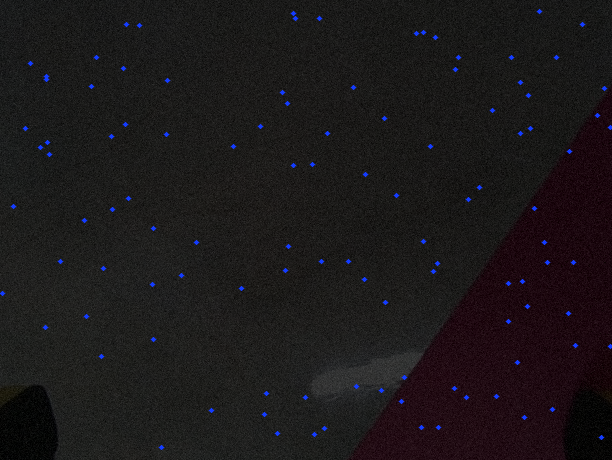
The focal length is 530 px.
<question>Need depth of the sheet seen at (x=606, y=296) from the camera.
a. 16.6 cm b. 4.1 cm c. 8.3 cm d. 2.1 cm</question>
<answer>c. 8.3 cm</answer>
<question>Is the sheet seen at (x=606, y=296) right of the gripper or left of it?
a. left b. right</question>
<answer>b. right</answer>
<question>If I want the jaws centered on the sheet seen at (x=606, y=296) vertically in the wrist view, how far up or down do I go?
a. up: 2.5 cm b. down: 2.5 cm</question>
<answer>a. up: 2.5 cm</answer>
